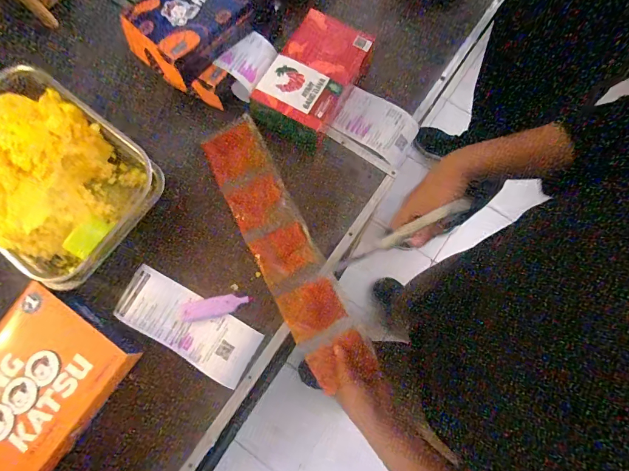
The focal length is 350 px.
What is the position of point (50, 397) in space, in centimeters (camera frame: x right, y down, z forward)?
(-31.5, 19.4, 42.3)

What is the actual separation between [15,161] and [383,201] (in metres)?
0.501

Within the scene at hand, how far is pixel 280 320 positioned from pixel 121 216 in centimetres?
27.1

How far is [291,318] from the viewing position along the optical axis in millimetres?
482

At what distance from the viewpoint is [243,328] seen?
47.5 centimetres

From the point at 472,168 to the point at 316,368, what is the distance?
30.9 cm

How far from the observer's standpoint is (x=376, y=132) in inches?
20.87

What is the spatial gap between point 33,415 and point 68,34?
566mm

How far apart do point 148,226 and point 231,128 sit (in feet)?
0.602

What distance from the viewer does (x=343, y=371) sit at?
453 mm

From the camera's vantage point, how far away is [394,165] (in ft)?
1.711

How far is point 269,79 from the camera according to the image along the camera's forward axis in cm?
49.3

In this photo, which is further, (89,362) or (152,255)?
(152,255)

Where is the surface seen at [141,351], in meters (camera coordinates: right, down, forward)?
(-0.229, 0.154, 0.468)

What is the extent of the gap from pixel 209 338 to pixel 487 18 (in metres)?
0.654

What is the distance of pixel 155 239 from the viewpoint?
0.502m

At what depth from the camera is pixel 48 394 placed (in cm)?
42.3

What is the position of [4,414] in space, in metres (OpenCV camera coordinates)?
(-0.367, 0.212, 0.419)

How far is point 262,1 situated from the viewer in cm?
48.1
